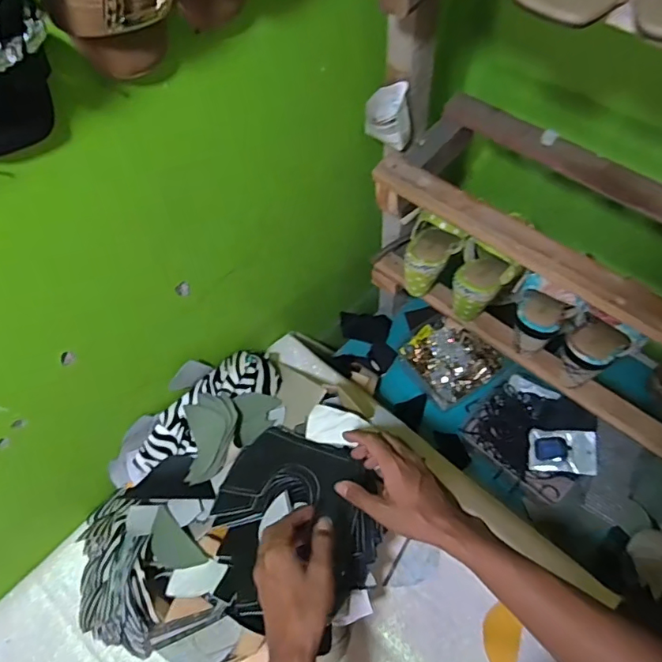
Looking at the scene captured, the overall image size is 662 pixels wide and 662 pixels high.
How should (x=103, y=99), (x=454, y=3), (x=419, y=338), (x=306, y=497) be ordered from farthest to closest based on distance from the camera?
(x=419, y=338)
(x=454, y=3)
(x=306, y=497)
(x=103, y=99)

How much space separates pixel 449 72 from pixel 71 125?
2.120ft

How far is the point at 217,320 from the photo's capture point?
2.418 feet

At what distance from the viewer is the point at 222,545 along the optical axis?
0.636m

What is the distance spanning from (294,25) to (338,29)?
2.58 inches

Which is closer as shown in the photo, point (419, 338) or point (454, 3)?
point (454, 3)

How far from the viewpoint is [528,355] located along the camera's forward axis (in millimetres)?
732

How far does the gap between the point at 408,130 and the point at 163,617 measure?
0.671 metres

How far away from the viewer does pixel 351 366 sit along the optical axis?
97.7 cm

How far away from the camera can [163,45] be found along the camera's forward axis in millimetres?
419

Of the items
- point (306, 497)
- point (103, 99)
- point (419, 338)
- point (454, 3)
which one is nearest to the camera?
point (103, 99)

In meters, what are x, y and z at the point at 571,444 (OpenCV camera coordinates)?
(0.392, 0.185, 0.838)

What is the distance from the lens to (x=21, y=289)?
463 millimetres

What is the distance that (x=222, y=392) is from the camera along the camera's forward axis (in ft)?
2.504

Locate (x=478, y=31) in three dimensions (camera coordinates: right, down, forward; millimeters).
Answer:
(224, -456, 782)

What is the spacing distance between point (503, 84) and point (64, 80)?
684 mm

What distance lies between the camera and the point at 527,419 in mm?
884

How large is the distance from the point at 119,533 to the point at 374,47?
2.258 feet

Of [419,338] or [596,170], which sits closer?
[596,170]

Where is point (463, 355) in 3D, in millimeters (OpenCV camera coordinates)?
(245, 45, 952)

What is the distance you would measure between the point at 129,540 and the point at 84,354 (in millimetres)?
261

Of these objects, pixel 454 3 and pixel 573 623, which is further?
pixel 454 3

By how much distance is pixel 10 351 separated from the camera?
0.496 m
